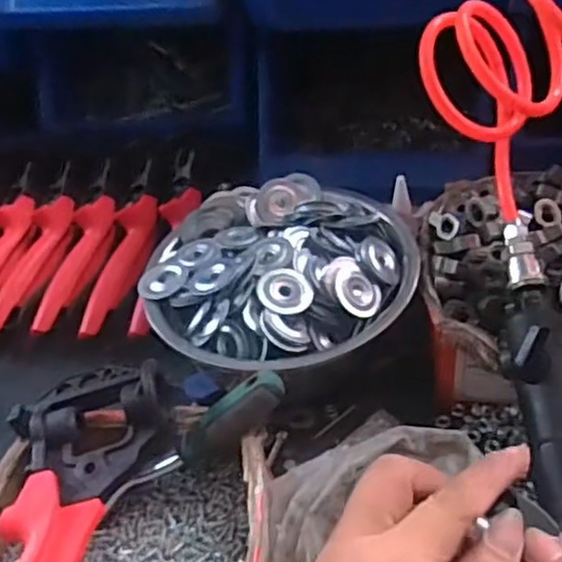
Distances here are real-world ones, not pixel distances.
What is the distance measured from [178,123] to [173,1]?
101 mm

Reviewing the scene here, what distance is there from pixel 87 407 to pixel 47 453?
36 millimetres

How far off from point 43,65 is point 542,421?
529mm

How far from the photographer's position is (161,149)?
60.1cm

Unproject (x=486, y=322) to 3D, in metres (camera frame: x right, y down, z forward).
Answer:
(0.128, 0.026, 0.436)

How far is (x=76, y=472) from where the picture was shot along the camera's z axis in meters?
0.36

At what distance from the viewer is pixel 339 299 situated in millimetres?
445

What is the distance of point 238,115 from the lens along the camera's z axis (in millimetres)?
637

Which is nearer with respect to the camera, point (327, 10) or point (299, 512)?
point (299, 512)

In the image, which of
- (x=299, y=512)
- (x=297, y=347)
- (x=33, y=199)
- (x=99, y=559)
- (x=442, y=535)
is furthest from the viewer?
(x=33, y=199)

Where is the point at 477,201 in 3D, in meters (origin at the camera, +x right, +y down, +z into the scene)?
(0.135, -0.055, 0.483)

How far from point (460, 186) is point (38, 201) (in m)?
0.36

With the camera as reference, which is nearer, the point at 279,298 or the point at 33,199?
the point at 279,298

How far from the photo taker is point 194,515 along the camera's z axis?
402 mm

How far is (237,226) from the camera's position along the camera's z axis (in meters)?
0.52

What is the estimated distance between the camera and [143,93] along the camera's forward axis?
2.439 ft

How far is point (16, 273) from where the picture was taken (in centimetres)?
58.5

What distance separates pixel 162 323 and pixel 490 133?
0.24 meters

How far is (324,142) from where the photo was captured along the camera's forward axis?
673mm

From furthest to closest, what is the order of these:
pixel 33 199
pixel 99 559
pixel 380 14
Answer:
pixel 33 199 > pixel 380 14 > pixel 99 559

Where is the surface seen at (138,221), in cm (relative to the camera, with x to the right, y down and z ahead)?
(-11.9, -5.0, 59.6)

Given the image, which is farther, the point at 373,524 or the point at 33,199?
the point at 33,199

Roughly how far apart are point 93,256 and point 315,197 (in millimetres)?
193
